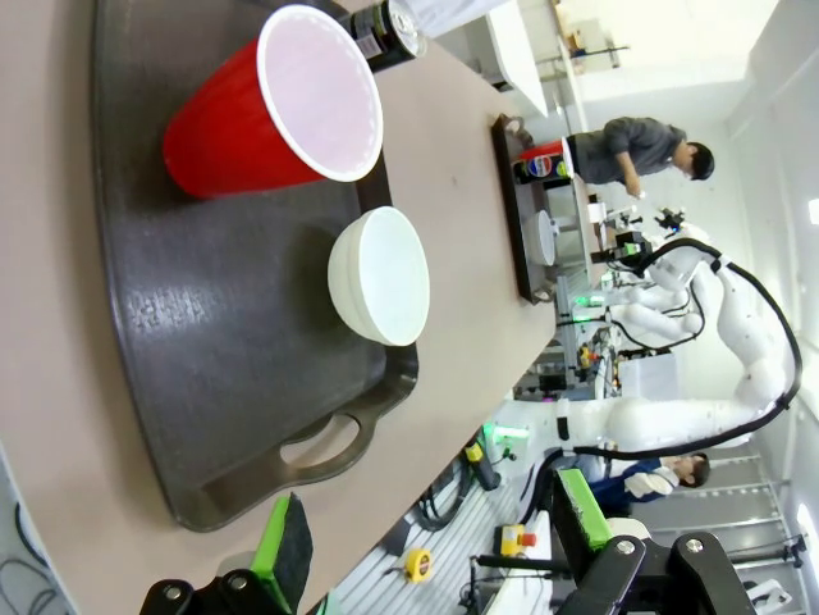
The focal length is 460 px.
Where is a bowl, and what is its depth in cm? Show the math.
Pixel: (376, 269)
Endpoints: (378, 208), (378, 341)
Apparent size = 341 − 208 = 133 px
Actual size ≈ 10.2 cm
Depth = focal length × actual size / apparent size = 460 × 10.2 / 133 = 35.3 cm
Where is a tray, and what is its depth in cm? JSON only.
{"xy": [243, 361], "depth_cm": 29.0}
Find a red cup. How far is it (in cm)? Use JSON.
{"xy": [314, 99], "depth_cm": 24.2}
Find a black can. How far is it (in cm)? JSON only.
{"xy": [385, 31], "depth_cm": 38.2}
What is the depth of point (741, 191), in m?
3.812
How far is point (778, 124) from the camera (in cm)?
285.4
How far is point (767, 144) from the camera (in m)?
3.138
